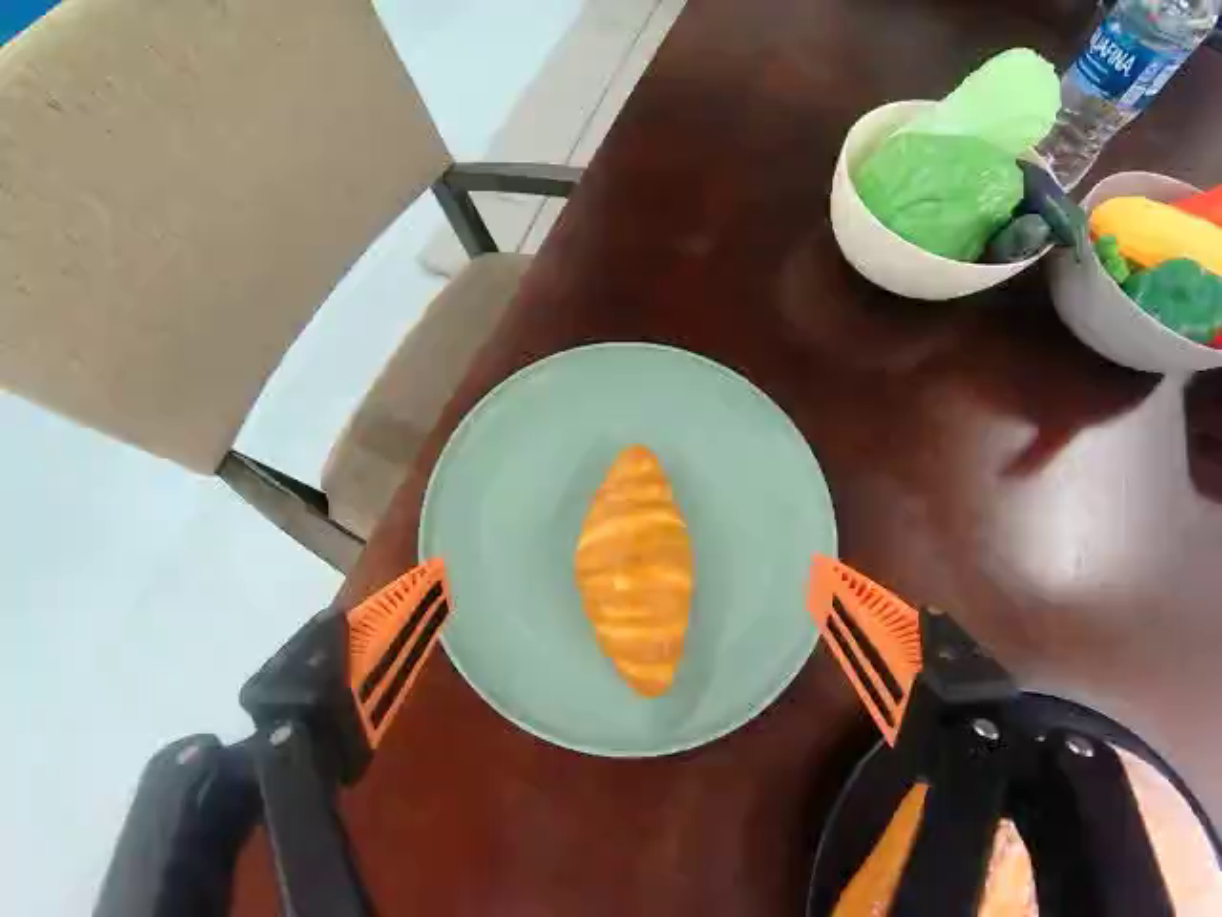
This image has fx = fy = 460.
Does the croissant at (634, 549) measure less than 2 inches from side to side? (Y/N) N
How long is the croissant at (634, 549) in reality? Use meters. ~0.142 meters
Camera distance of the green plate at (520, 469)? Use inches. ~12.1 inches
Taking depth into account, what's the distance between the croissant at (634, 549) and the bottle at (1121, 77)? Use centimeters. ~49.4 centimeters
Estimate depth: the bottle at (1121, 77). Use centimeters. ~31.0 centimeters
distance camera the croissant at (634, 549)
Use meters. ~0.251 meters
